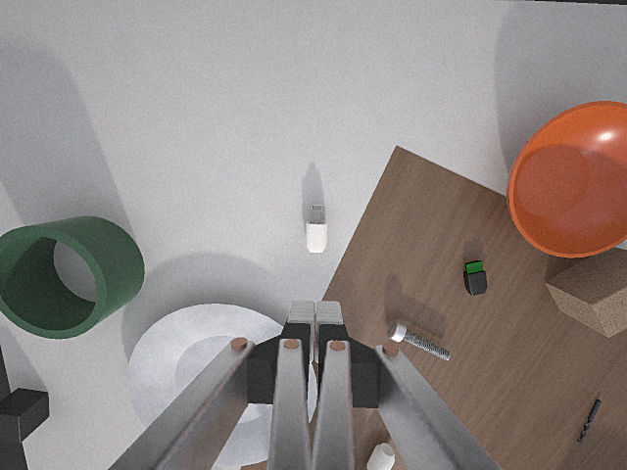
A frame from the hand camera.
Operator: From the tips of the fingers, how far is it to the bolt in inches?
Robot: Approximately 6.4 inches
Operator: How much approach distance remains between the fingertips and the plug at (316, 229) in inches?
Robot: Approximately 4.8 inches
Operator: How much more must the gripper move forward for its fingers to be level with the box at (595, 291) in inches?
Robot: Approximately 4.1 inches
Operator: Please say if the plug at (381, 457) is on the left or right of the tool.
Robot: Right
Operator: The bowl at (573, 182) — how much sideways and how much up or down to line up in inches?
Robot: Right by 8.4 inches, up by 2.2 inches
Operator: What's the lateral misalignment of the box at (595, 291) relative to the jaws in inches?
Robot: Right by 8.6 inches
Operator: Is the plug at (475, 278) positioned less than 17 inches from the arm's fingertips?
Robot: Yes
